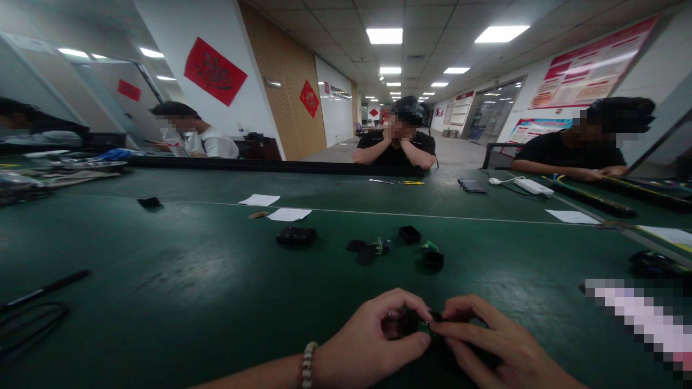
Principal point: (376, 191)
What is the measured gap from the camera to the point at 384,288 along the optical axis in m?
0.30

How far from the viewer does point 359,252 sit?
0.38 metres

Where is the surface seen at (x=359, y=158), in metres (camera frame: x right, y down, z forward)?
(-0.091, -0.239, 0.945)

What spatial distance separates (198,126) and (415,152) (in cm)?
165.8

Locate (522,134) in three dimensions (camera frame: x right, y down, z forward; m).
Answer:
(3.149, -1.645, 3.741)

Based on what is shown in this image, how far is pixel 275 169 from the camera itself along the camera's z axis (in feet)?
2.77

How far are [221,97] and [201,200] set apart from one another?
2.80 metres

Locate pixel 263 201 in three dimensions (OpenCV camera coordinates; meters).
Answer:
(-0.380, 0.045, 0.588)

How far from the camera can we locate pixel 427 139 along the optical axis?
104.4cm

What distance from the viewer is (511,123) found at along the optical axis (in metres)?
4.16

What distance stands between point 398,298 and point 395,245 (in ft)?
0.58

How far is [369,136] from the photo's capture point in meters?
1.04

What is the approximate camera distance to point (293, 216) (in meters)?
0.50

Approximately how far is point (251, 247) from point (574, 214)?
0.91 metres

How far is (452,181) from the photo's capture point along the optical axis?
31.73 inches

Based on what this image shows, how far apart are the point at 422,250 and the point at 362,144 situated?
2.933 ft

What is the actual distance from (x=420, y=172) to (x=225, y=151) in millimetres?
1537

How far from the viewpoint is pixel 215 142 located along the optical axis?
131.4cm
